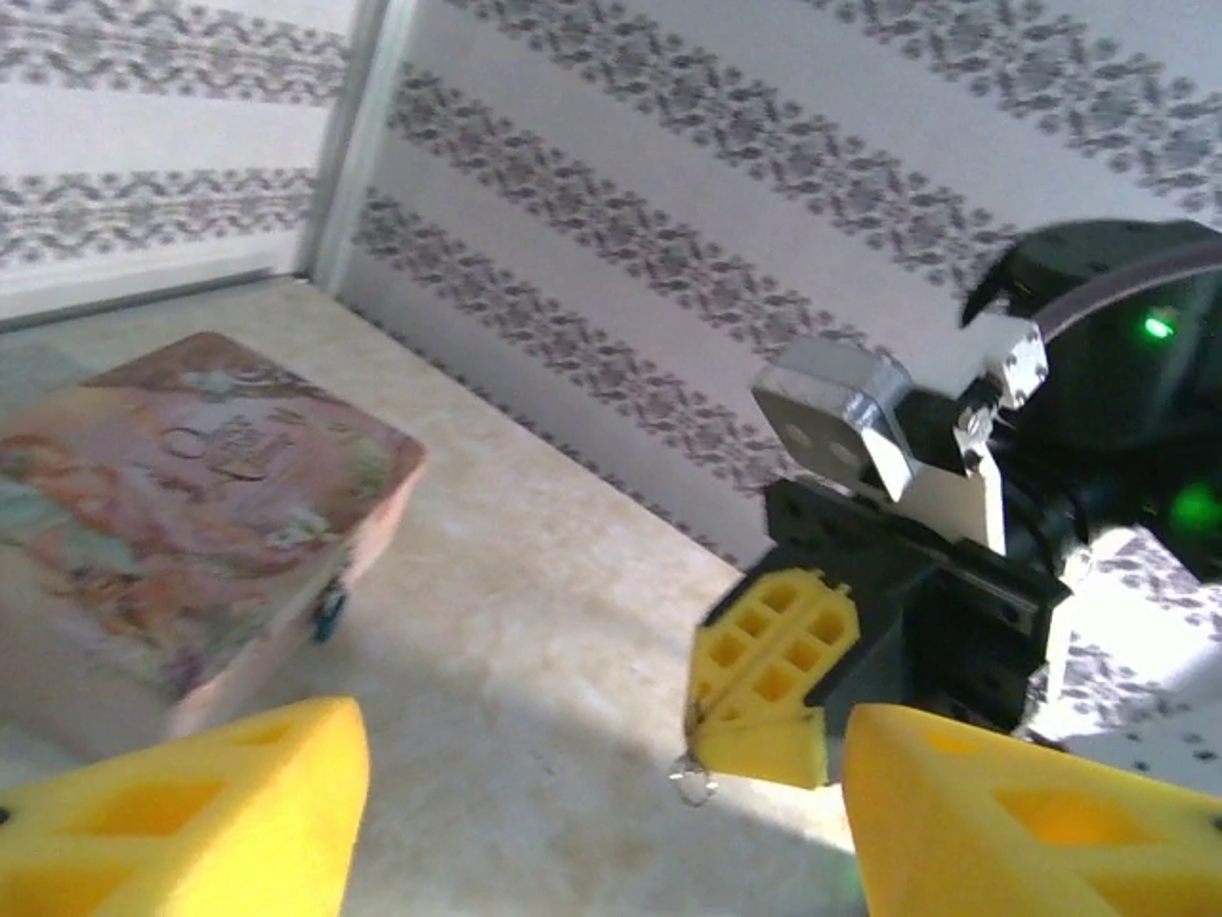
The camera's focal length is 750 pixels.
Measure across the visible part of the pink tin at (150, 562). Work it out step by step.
Physical span ≈ 26.2 cm
Endpoints: (53, 742), (263, 356)
Apparent span = √((263 − 53)² + (742 − 356)²) = 439 px
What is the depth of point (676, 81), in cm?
66.1
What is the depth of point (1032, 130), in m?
0.581
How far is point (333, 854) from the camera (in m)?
0.084
